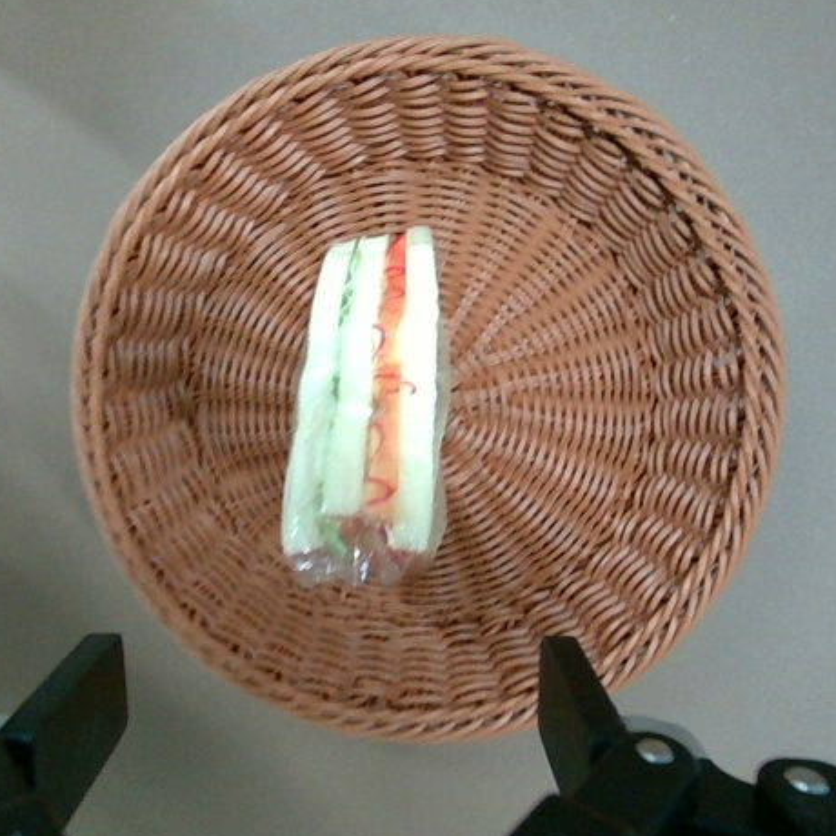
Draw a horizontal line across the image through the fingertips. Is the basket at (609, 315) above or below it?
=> In the image, the basket at (609, 315) is above the fingertips.
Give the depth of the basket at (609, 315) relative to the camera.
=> The depth is 31.5 centimetres.
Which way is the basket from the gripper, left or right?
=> Pretty sure it's right.
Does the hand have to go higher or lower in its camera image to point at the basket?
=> The gripper should go up.
